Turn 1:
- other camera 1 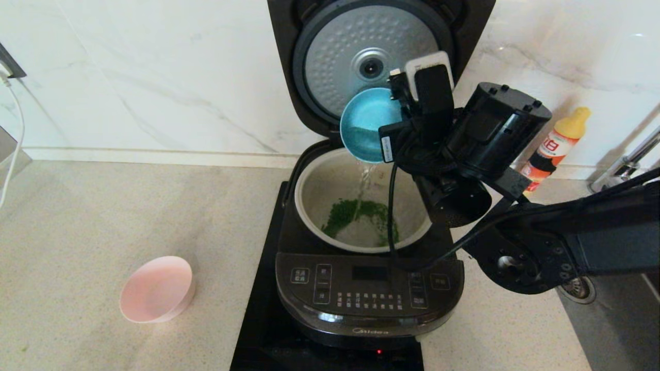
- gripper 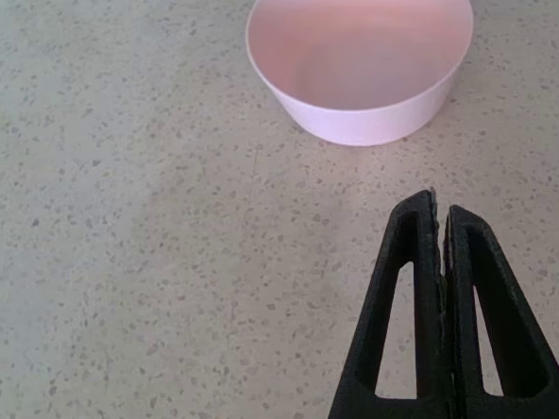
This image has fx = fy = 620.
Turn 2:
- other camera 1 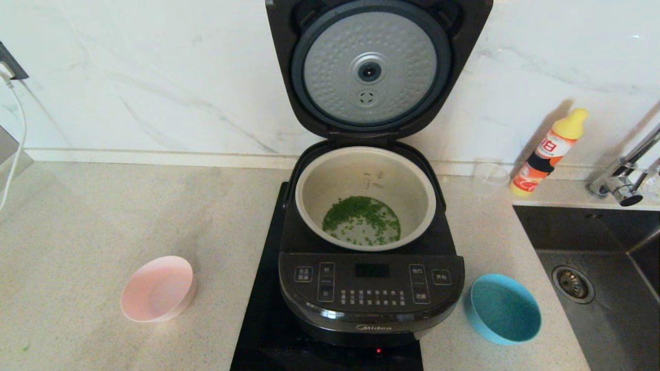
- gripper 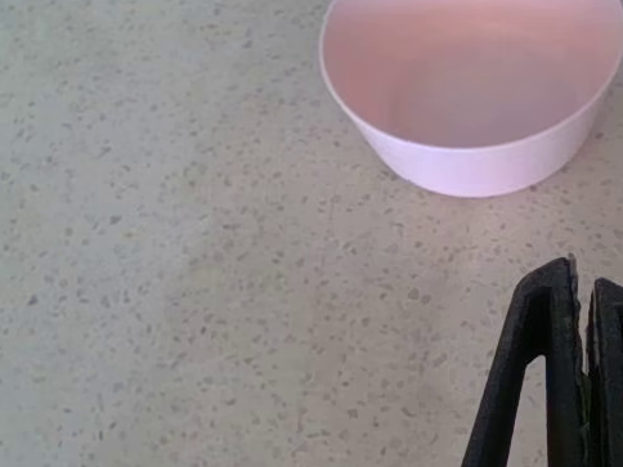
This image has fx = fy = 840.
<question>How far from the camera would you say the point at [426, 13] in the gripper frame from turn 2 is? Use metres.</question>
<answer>0.390 metres.</answer>
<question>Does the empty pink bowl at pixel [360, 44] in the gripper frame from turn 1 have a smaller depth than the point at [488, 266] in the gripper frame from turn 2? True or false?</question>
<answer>False.</answer>
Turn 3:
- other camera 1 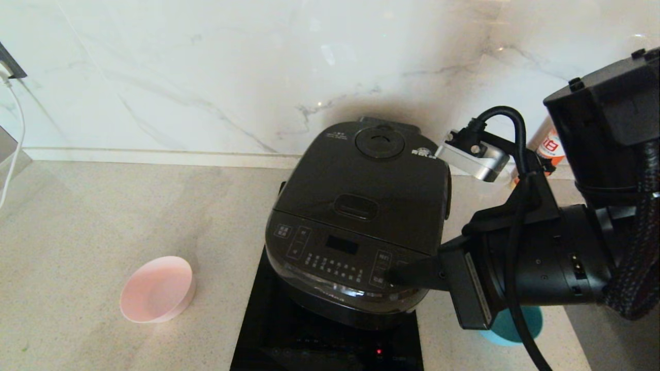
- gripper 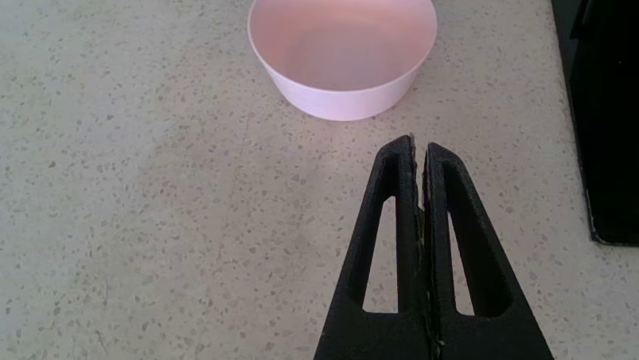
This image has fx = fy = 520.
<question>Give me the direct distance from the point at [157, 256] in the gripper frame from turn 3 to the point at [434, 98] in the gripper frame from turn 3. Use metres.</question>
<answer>0.210 metres.</answer>
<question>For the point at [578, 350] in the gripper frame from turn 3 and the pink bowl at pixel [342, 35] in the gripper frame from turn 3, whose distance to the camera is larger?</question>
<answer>The pink bowl at pixel [342, 35] in the gripper frame from turn 3.</answer>
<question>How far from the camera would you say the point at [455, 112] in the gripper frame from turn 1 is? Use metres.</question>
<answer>0.351 metres.</answer>
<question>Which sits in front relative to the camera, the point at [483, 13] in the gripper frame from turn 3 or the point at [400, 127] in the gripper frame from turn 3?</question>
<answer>The point at [400, 127] in the gripper frame from turn 3.</answer>
